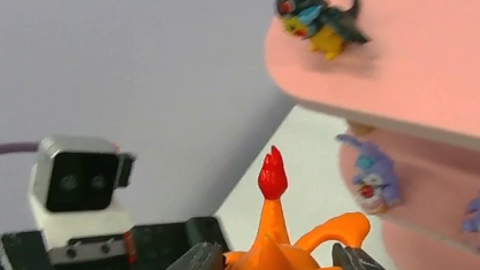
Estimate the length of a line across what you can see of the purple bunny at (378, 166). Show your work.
Real span ≈ 3.4 cm
Edge pixels: (357, 174), (393, 162)
Apparent span = √((393 − 357)² + (174 − 162)²) = 38 px
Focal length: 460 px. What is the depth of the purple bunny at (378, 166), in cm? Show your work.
Distance from the camera = focal length × real span / apparent span = 460 × 3.4 / 38 = 41.2 cm
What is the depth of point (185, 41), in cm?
73.2
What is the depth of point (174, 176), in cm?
80.0
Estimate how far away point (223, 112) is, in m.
0.829
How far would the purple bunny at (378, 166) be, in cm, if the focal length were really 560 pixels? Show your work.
Distance from the camera = focal length × real span / apparent span = 560 × 3.4 / 38 = 50.1 cm
